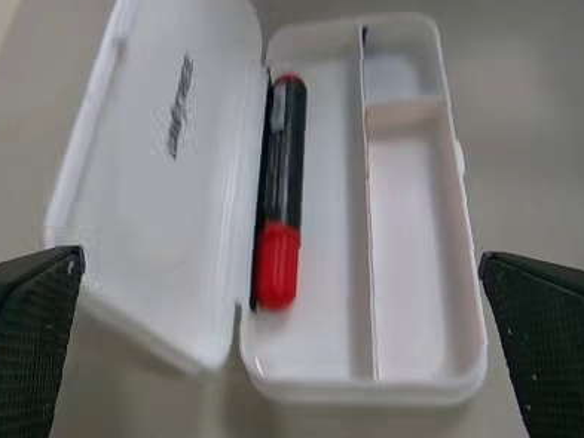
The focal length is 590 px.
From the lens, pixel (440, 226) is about 9.0 inches away.
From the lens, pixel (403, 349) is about 8.0 inches away.
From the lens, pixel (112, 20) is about 6.8 inches away.
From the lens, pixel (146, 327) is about 6.2 inches away.
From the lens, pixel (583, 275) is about 3.3 inches away.
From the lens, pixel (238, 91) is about 10.1 inches away.
